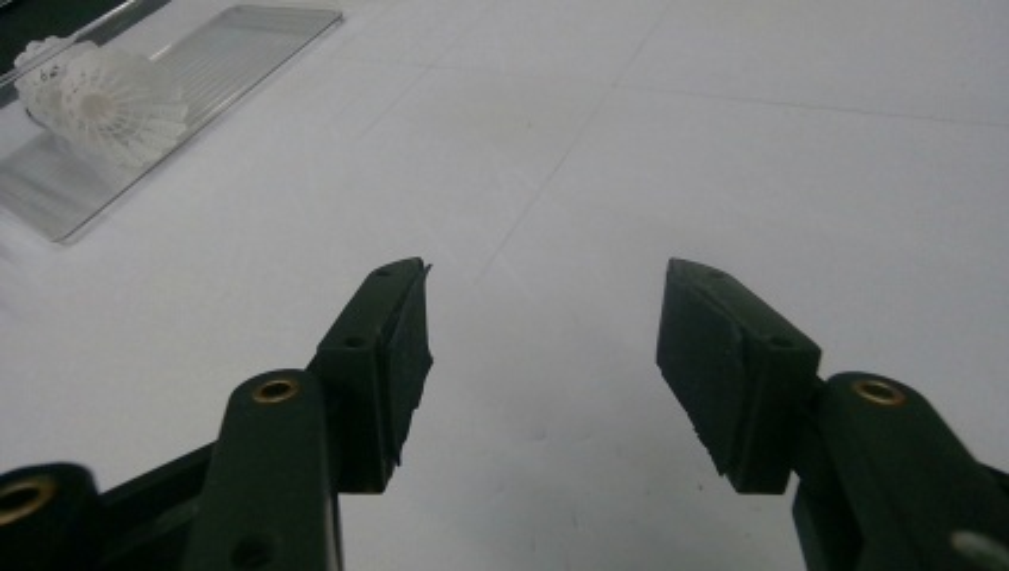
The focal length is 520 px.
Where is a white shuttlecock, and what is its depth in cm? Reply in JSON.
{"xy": [124, 105], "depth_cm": 31.4}
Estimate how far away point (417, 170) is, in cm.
25.5
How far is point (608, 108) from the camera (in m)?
0.25
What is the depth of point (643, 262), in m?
0.19
